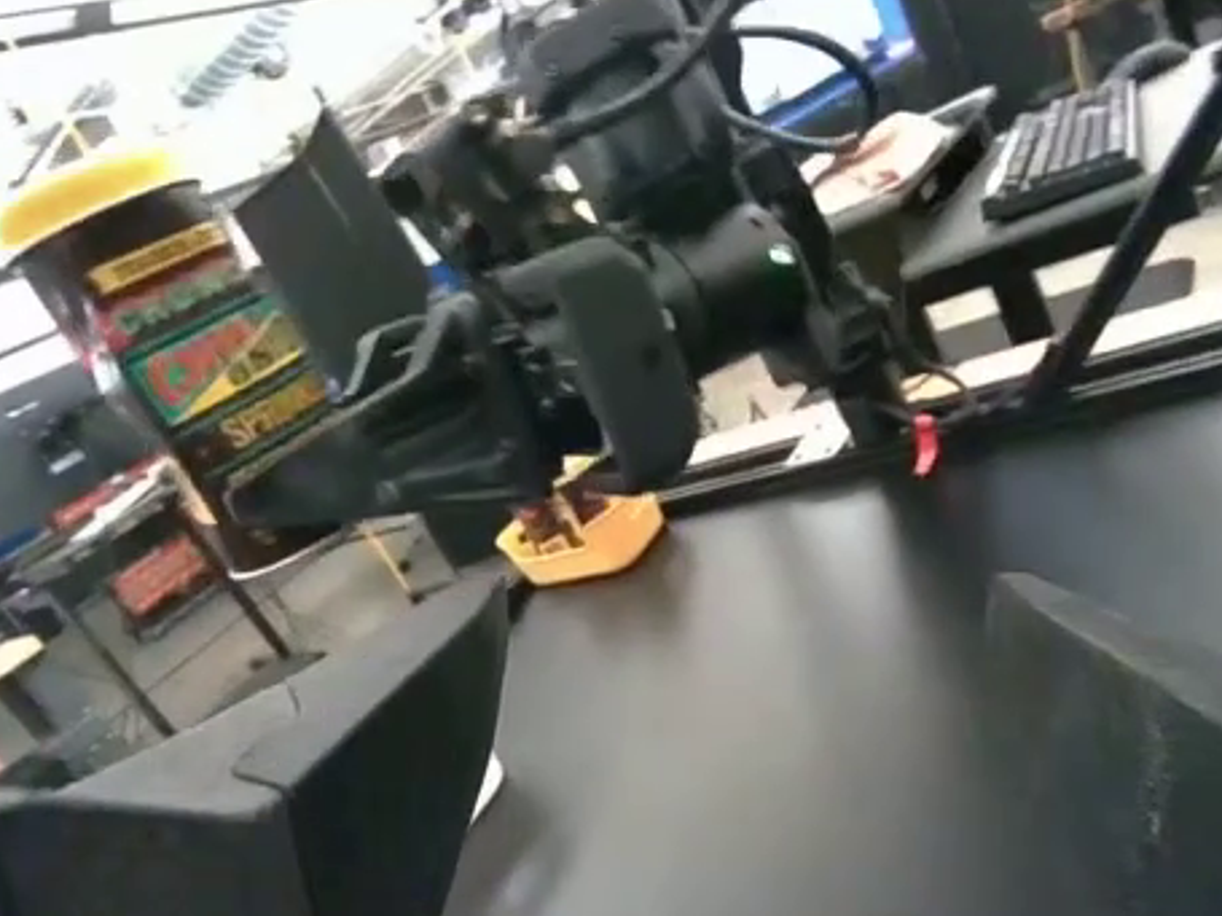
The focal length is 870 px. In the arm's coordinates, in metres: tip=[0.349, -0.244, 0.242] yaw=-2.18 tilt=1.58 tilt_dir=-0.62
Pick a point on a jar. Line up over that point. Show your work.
Jar: at (183, 315)
Where the gripper would land: below the picture
Offset right in the picture ≈ -0.112 m
Offset up in the picture ≈ 0.113 m
Picture right, in the arm's axes = (cos(yaw), sin(yaw)) = (cos(-2.18), sin(-2.18)) = (-0.572, -0.820)
Picture up, in the arm's axes = (-sin(yaw), cos(yaw)) = (0.820, -0.572)
Move = offset right * picture right + offset up * picture up = -0.112 * (-0.572, -0.820) + 0.113 * (0.820, -0.572) = (0.157, 0.027) m
Target = tip + move = (0.349, -0.244) + (0.157, 0.027) = (0.506, -0.217) m
Length of the move = sqrt(0.157^2 + 0.027^2) = 0.159 m
Lined up before the move (within 0.02 m)? 0.159 >= 0.02, so no
